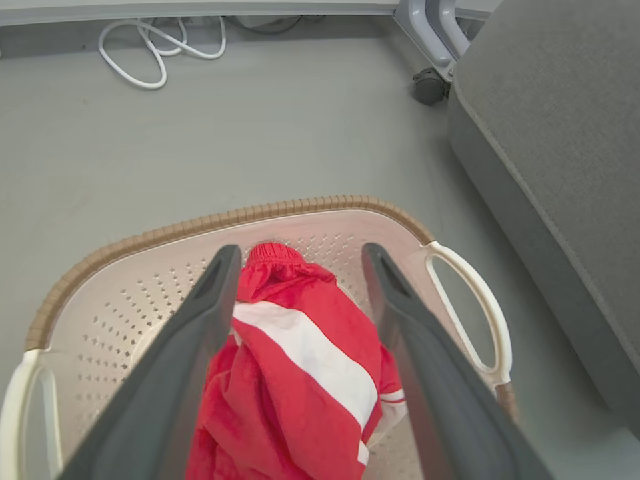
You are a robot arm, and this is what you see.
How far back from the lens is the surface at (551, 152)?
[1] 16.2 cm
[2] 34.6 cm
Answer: 2
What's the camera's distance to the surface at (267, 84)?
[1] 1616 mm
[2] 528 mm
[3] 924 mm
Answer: 2
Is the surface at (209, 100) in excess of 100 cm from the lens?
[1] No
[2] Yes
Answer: 1
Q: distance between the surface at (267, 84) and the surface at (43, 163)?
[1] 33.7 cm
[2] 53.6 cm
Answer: 1
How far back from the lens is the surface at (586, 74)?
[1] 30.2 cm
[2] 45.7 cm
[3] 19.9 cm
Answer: 1
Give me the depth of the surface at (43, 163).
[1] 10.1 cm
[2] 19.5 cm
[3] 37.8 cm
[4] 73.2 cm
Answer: 3
